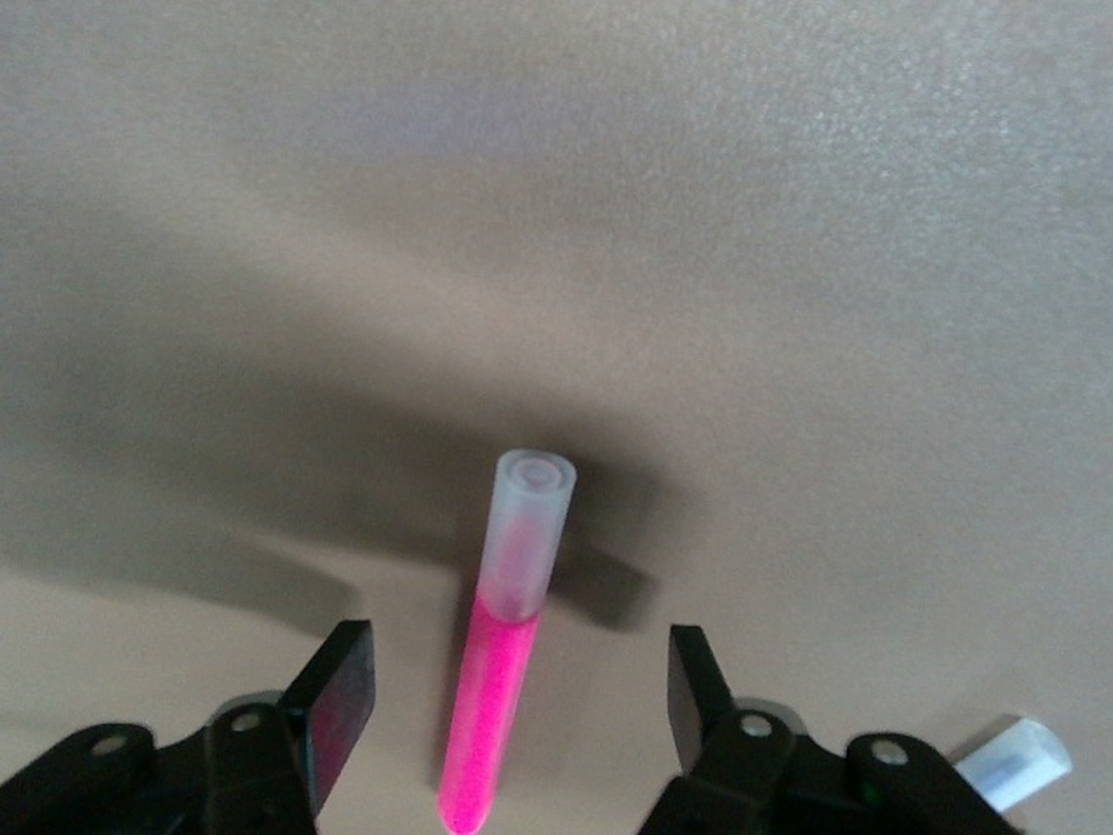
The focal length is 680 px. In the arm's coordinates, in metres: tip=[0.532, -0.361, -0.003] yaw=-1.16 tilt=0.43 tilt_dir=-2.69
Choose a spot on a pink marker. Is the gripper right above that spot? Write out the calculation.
Pink marker: at (496, 689)
Going straight down, the gripper lands at: (519, 679)
Gap right in the image ≈ -0.005 m
Gap up in the image ≈ 0.006 m
Image right, in the arm's axes = (cos(yaw), sin(yaw)) = (cos(-1.16), sin(-1.16)) = (0.399, -0.917)
Image up, in the arm's axes = (-sin(yaw), cos(yaw)) = (0.917, 0.399)
Move = gap right × image right + gap up × image up = -0.005 × (0.399, -0.917) + 0.006 × (0.917, 0.399) = (0.004, 0.007) m
Target = tip + move = (0.532, -0.361) + (0.004, 0.007) = (0.536, -0.354) m
Distance to move = √(0.004² + 0.007²) = 0.008 m
Lined up (within 0.02 m)? 0.008 < 0.02, so yes
